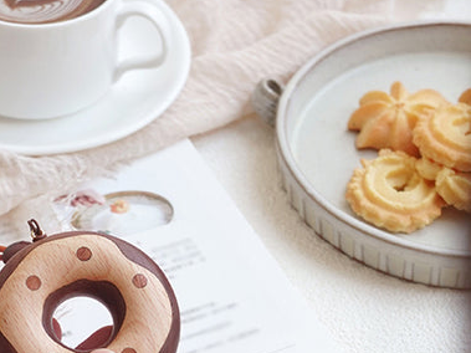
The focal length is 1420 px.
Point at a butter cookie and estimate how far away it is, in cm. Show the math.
Position in the image: (392, 117)
Edges: (356, 138), (441, 96)
Apparent span = sqrt((441 - 356)^2 + (138 - 96)^2) = 95 px
True span: about 4.7 cm
Depth = focal length * true span / apparent span = 1420 * 4.7 / 95 = 70.3 cm
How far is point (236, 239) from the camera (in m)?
0.681
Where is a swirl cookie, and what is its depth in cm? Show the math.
Position in the image: (393, 193)
Edges: (353, 174), (439, 215)
Apparent span = sqrt((439 - 353)^2 + (215 - 174)^2) = 95 px
True span: about 4.5 cm
Depth = focal length * true span / apparent span = 1420 * 4.5 / 95 = 67.3 cm
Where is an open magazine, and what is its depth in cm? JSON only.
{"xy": [209, 290], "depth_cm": 66.0}
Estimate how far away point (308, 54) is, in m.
0.751
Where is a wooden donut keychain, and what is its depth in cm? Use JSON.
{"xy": [47, 291], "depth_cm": 54.8}
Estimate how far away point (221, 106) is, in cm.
73.3
